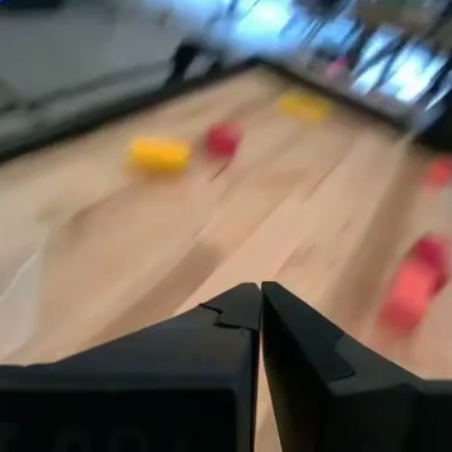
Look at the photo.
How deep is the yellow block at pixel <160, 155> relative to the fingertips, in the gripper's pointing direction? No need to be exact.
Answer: 34 centimeters
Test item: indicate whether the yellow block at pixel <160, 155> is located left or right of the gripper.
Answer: left
